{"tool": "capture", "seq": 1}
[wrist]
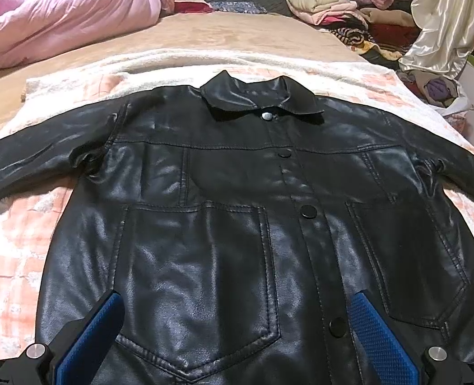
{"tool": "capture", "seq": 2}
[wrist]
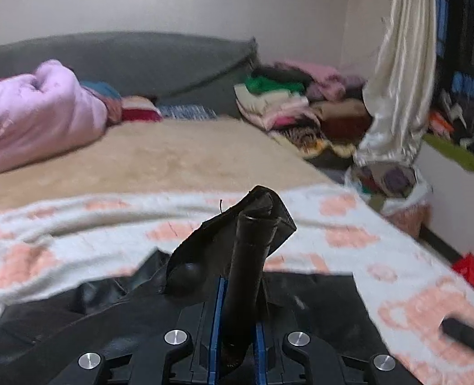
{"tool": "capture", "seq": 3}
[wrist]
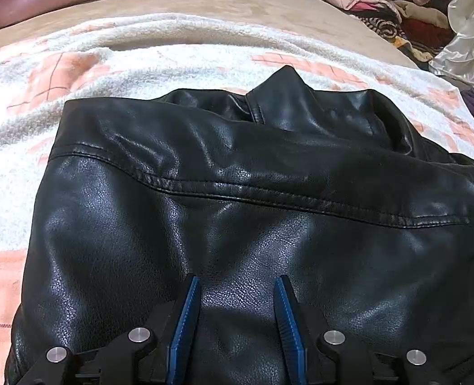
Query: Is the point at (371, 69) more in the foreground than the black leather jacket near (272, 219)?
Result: no
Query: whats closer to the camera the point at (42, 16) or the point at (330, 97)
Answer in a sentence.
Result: The closer one is the point at (330, 97).
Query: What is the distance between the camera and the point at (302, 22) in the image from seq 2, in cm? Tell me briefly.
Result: About 211.6 centimeters.
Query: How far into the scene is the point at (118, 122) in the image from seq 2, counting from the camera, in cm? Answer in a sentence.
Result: I'd say 137.8 centimeters.
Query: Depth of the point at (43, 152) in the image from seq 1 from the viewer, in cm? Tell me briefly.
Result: Maybe 28.9 centimeters.
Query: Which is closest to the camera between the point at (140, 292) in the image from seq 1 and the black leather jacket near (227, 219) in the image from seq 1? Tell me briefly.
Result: the point at (140, 292) in the image from seq 1
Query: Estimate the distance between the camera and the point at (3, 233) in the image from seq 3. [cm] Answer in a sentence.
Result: It's 12.2 centimeters away.
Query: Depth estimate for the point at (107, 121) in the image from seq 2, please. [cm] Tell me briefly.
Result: Depth: 127.9 centimeters.
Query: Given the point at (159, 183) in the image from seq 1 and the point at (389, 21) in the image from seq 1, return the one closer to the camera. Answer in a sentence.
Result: The nearer one is the point at (159, 183) in the image from seq 1.
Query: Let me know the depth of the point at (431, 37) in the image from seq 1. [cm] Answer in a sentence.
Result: That's 133.3 centimeters.
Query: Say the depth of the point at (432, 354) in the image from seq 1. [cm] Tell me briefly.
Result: Estimated at 5.9 centimeters.
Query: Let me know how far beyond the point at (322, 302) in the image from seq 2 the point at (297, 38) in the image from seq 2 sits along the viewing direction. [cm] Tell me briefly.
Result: by 183.3 centimeters
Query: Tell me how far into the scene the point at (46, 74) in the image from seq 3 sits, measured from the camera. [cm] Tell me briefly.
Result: 21.6 centimeters, roughly.
